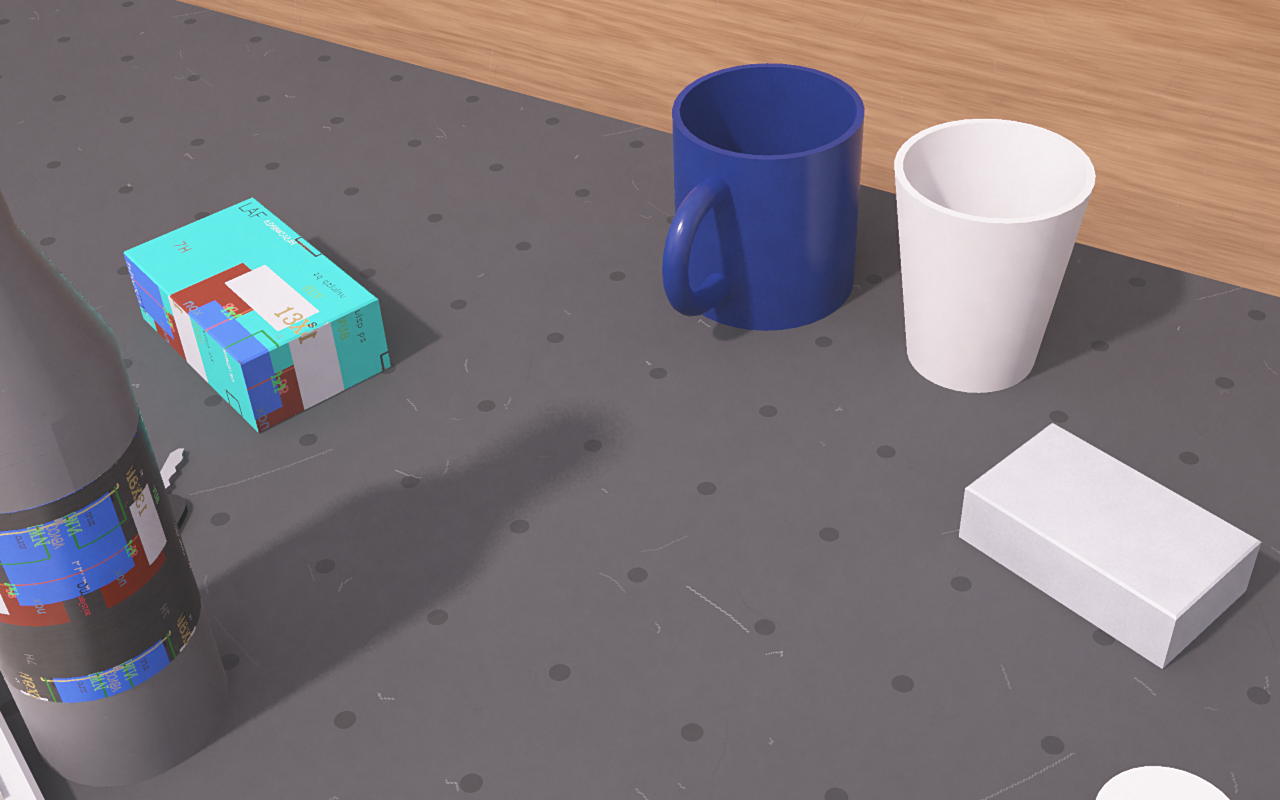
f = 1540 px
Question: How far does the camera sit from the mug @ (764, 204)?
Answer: Maybe 58.4cm.

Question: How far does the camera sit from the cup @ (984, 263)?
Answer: 54.0cm from the camera.

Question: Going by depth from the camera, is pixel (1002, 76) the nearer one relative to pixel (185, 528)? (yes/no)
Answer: no

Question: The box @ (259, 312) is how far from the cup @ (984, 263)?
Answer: I'd say 27.1cm.

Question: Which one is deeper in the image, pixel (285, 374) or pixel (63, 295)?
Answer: Pixel (285, 374), by depth.

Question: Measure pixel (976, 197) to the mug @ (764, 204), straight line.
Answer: It's about 8.4cm.

